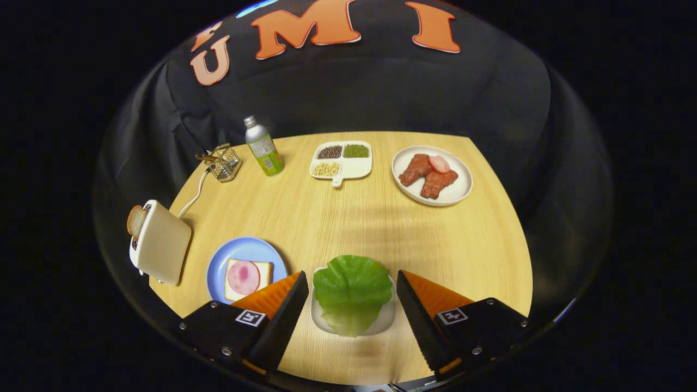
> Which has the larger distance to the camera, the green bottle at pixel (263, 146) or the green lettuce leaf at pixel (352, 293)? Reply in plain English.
The green bottle, it's more distant.
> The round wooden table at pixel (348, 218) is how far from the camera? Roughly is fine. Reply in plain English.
I'd estimate 36 centimetres.
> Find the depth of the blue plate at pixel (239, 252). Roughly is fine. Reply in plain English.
It's roughly 31 centimetres from the lens.
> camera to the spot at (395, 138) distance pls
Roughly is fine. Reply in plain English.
The depth is 53 centimetres.
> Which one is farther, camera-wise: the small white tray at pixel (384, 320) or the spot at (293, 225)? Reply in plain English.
My answer is the spot at (293, 225).
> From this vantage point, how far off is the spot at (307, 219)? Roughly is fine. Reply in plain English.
Somewhere near 37 centimetres.
